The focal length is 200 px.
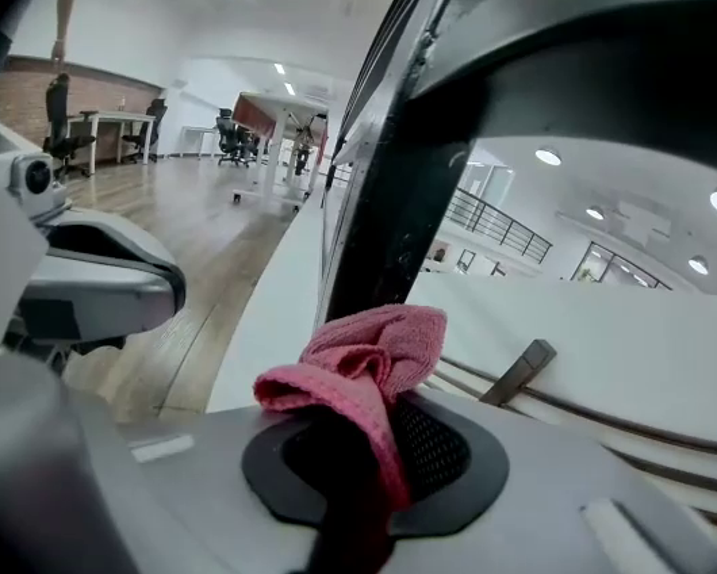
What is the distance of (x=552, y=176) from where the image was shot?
346.0cm

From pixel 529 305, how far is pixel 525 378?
49.8 centimetres

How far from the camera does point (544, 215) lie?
4.467m

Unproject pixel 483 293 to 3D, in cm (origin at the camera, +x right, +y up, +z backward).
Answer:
(106.2, -5.2, -155.2)

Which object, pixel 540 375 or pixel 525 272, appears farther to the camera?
pixel 525 272

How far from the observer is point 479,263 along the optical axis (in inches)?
321.53

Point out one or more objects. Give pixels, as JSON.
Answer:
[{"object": "cloth", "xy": [367, 354]}]

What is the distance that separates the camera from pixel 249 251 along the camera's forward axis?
31.31 inches

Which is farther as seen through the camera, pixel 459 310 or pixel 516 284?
pixel 459 310

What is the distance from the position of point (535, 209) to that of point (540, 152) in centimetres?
287.7

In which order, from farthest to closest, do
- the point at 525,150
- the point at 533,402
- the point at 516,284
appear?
the point at 525,150
the point at 516,284
the point at 533,402

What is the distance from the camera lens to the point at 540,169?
3432 millimetres

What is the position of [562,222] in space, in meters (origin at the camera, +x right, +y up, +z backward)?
(6.430, 2.108, -4.547)

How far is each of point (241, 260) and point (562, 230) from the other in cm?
801.8

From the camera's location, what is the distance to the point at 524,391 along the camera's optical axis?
993mm

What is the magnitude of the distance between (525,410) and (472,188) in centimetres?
618.8

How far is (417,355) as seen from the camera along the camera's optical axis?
0.092 metres

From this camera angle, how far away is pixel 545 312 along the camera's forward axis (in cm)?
99.8
